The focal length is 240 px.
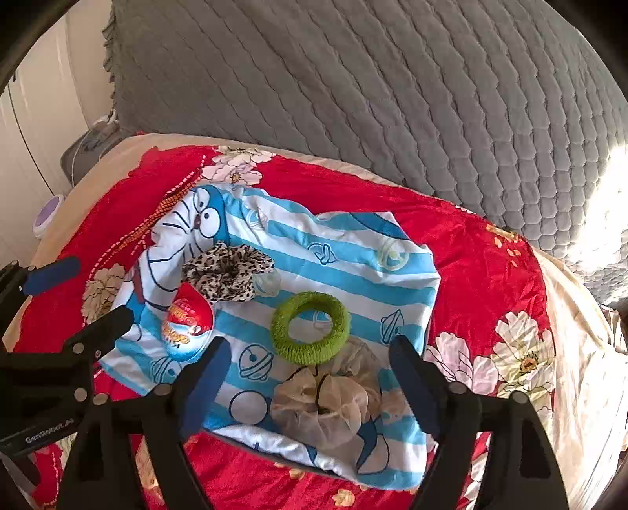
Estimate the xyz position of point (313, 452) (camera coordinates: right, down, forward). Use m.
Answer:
(0.003, 0.136, 0.147)

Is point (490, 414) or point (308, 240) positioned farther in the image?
point (308, 240)

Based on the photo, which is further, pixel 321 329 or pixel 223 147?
pixel 223 147

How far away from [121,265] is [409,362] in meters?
0.360

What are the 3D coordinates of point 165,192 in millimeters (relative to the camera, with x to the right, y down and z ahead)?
(-248, -137, 354)

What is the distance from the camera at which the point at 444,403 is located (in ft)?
0.233

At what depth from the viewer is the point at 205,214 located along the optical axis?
27.8 centimetres

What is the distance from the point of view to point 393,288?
0.753ft

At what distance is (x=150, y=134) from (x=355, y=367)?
0.781 metres

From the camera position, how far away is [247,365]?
20.5 cm

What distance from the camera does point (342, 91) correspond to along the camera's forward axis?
355mm

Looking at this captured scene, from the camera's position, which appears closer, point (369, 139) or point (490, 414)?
point (490, 414)

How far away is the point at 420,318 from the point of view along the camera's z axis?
200 millimetres

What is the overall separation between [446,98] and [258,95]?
0.370 metres

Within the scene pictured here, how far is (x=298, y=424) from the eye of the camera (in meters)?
0.160

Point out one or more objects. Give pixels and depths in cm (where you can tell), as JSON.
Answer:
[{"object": "green fuzzy hair ring", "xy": [311, 328]}, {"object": "beige scrunchie", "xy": [326, 404], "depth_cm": 16.2}, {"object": "grey quilted cushion", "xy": [393, 86], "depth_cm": 31.4}, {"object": "bedspread", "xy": [491, 274], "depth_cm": 25.3}, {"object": "blue-striped cartoon cloth", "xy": [353, 254], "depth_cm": 24.8}, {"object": "leopard-print scrunchie", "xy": [228, 272], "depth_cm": 24.3}]

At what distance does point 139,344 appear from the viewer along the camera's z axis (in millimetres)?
199

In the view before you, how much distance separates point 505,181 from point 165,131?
0.877 meters
